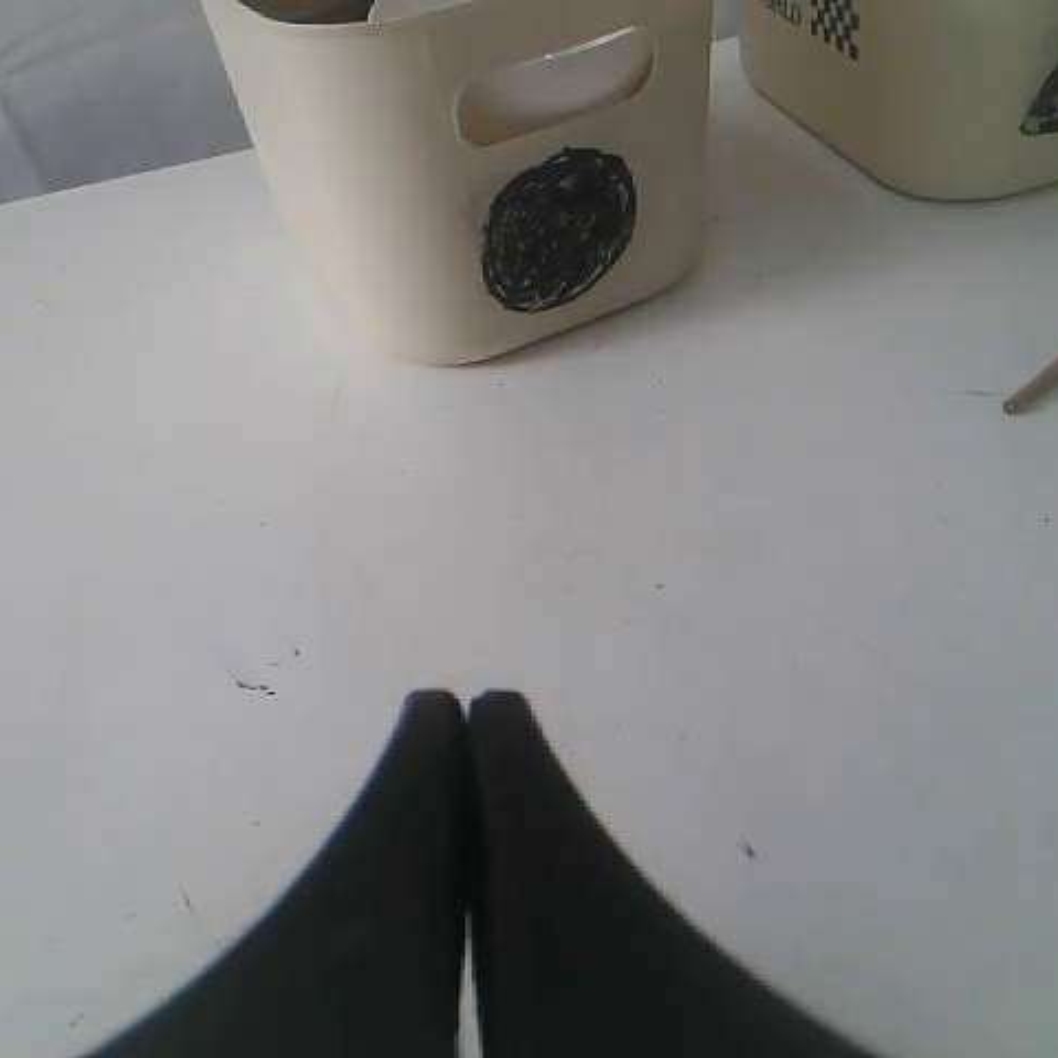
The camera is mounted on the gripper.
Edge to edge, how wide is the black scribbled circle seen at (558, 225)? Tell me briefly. Probably around 0.069 m.
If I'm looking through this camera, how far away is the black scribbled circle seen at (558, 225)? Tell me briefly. Maybe 0.430 m.
